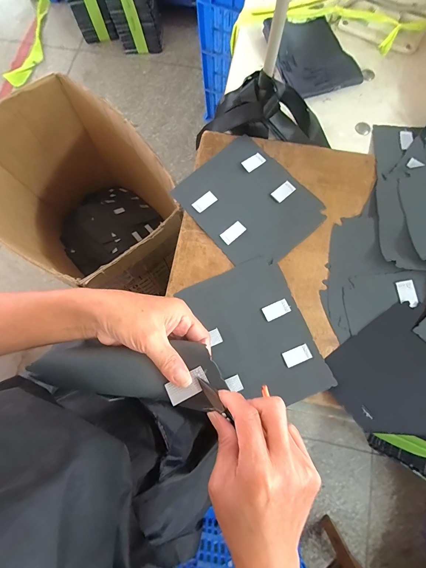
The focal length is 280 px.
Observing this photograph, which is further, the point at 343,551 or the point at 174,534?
the point at 343,551

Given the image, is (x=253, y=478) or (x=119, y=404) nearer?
(x=253, y=478)

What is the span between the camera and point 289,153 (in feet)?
1.484

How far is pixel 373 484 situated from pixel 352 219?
44.39 inches

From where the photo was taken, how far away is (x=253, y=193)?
1.417ft

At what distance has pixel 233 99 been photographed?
0.445 meters

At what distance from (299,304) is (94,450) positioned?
30.0 centimetres

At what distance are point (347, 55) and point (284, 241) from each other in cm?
37.5

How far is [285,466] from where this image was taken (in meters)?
0.185

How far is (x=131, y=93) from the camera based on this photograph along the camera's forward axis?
1.485 m

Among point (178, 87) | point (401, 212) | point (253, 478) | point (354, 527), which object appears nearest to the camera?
point (253, 478)

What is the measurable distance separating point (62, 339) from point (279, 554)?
234 mm

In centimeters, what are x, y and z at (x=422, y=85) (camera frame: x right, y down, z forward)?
(37.3, -35.3, 49.5)

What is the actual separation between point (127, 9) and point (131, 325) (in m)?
1.755

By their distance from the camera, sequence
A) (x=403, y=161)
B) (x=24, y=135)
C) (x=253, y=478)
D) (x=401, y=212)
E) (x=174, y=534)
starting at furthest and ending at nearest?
1. (x=24, y=135)
2. (x=403, y=161)
3. (x=401, y=212)
4. (x=174, y=534)
5. (x=253, y=478)

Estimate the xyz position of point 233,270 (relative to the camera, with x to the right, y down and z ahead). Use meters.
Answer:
(0.030, -0.020, 0.406)

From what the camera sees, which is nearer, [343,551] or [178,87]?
[343,551]

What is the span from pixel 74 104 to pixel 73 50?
4.026 feet

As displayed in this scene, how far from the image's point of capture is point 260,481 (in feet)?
0.585

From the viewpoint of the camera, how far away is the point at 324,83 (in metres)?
0.482

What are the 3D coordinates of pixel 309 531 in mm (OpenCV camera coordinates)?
(350, 902, 1013)

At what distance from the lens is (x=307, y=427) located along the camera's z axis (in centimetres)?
107.8

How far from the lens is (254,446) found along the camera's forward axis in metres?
0.188
